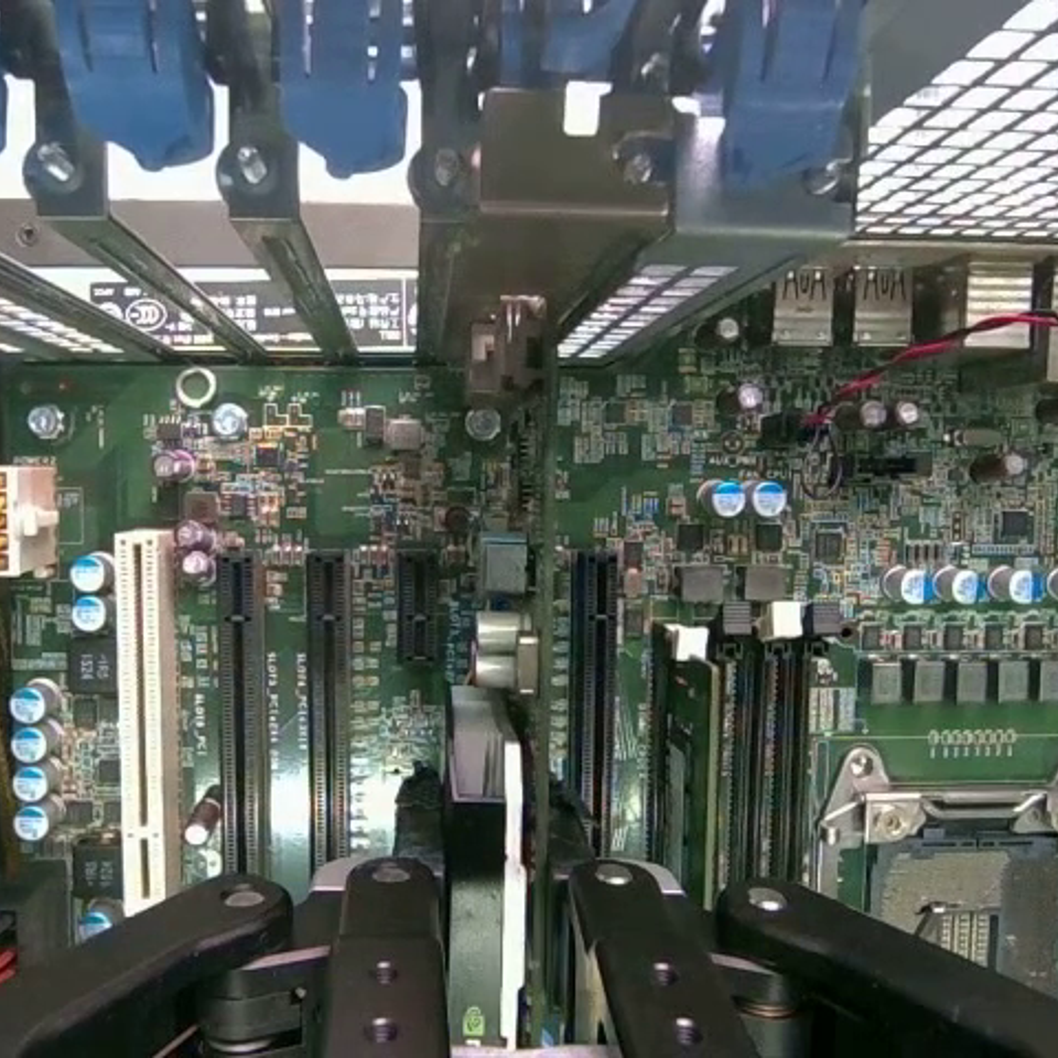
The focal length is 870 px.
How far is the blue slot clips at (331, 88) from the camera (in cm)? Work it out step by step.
Actual size ≈ 1.1 cm
Edge pixels: (281, 91), (400, 84)
Apparent size = √((400 − 281)² + (91 − 84)²) = 119 px
Distance from the camera = focal length × actual size ÷ apparent size = 870 × 1.1 ÷ 119 = 8.0 cm
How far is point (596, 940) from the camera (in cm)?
8.9
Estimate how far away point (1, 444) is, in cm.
20.5
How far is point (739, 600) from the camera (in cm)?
20.2
